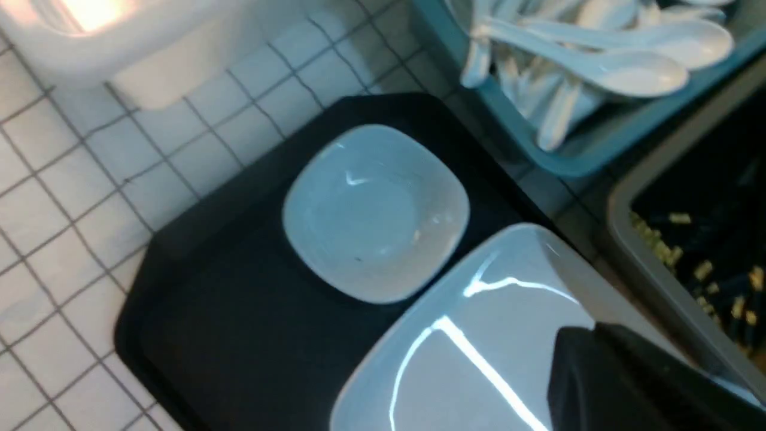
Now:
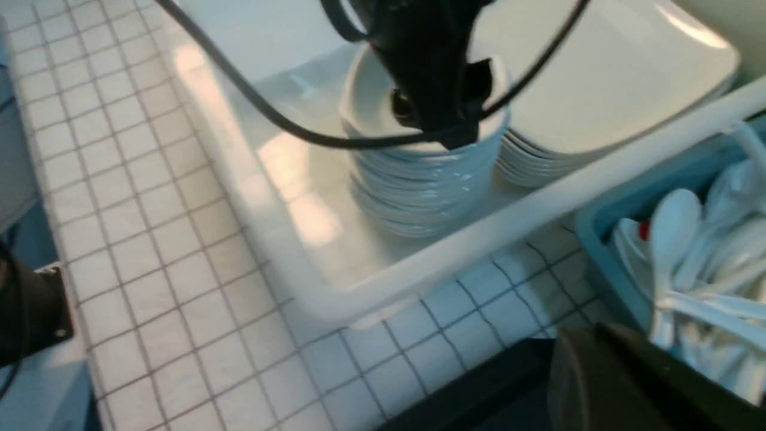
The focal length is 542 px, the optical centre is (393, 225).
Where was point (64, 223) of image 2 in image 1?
out of view
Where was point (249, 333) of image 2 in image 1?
[14, 128]
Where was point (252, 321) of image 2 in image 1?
[15, 114]
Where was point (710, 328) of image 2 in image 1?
[529, 61]
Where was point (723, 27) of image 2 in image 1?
out of view
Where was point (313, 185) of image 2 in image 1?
out of view
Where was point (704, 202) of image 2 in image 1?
out of view
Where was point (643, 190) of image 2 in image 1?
out of view
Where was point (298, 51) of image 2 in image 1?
out of view
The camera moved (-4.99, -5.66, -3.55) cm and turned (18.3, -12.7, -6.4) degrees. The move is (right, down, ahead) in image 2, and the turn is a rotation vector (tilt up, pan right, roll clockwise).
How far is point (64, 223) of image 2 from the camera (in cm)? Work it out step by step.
Match in image 1: out of view, so can't triangulate
Depth by eye ≈ 55.3 cm
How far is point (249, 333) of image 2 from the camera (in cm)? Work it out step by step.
Match in image 1: (14, 128)
Lens distortion: small
With the camera's turn undone = (14, 128) rotated by (-18.3, 12.7, 6.4) degrees = (177, 274)
Shift in x = 177 - 249 = -72 px
Pixels from centre = 177 - 393 = -216 px
Depth = (focal length * move right - pixels from centre * move ahead) / shift = (542 * (-4.99) - (-216) * (-3.55)) / (-72) = (-2704.58 - 766.8) / (-72) = -3471.38 / (-72) = 48.2 cm
